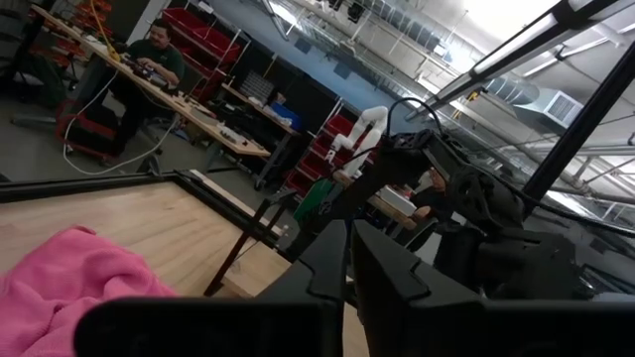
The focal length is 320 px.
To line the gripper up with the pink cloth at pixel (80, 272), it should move 28 cm to the left and 16 cm down.
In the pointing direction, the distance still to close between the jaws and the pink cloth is 20 cm.
